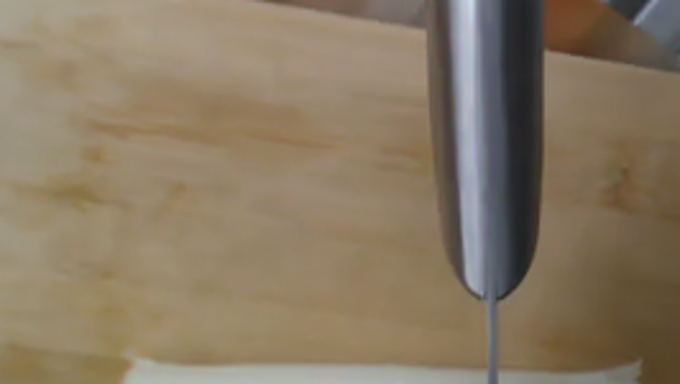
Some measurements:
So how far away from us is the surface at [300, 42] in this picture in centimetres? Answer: I'd estimate 30.8 cm.
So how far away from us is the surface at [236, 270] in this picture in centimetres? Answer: I'd estimate 31.6 cm.
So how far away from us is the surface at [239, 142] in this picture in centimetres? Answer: I'd estimate 31.2 cm.
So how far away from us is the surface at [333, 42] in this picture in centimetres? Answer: I'd estimate 30.7 cm.
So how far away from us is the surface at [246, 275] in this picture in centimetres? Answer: I'd estimate 31.5 cm.
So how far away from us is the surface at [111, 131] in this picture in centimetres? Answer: I'd estimate 31.5 cm.
